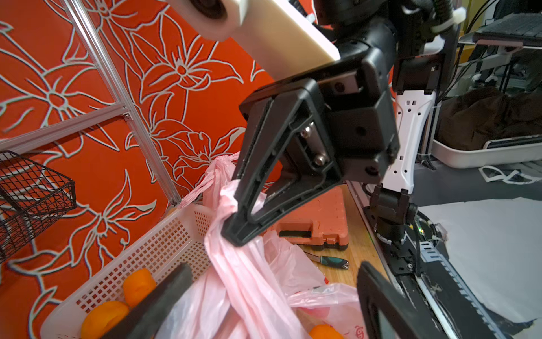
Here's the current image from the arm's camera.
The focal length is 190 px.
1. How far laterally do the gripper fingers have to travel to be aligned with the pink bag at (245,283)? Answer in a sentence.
The lateral offset of the pink bag at (245,283) from the gripper fingertips is 0.014 m to the left.
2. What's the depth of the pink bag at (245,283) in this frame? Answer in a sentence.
The pink bag at (245,283) is at a depth of 0.094 m.
